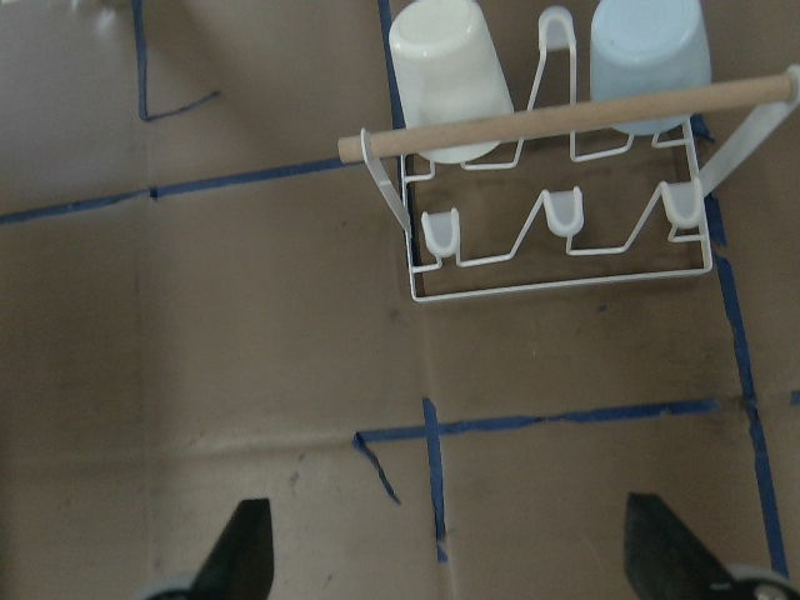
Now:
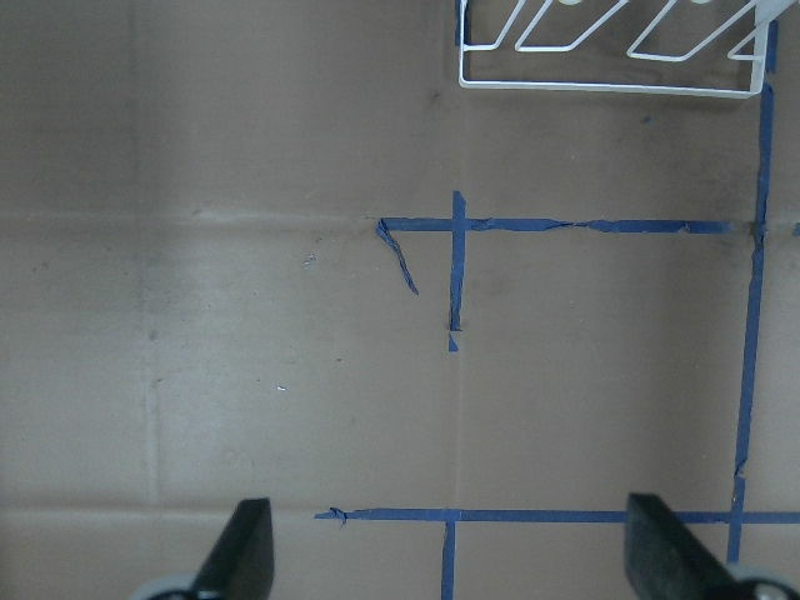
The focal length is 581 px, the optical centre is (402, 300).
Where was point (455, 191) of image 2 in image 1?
[424, 399]
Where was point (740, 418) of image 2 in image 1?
out of view
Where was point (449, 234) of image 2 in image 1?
[423, 440]
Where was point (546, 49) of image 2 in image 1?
[488, 260]
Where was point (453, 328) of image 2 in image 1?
[439, 536]
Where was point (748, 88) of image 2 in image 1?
[701, 265]
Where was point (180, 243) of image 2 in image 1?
[179, 472]
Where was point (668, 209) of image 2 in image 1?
[643, 393]
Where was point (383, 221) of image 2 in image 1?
[358, 434]
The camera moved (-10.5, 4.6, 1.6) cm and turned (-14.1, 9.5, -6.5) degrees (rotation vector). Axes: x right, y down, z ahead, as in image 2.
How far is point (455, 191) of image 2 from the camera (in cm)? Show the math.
Match in image 1: (424, 399)
Lens distortion: small
Without the rotation = (424, 399) rotated by (14.1, -9.5, 6.5) degrees = (324, 252)
Parallax in x = 324 − 455 = -131 px
Pixels from centre = 324 − 402 = -78 px
Depth = (focal length × move right − pixels from centre × move ahead) ÷ parallax = (581 × (-10.5) − (-78) × 1.6) ÷ (-131) = (-6100.5 − (-124.8)) ÷ (-131) = -5975.7 ÷ (-131) = 45.6 cm
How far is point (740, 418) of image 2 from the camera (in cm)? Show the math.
Match in image 1: out of view, so can't triangulate
Depth ≈ 47.9 cm
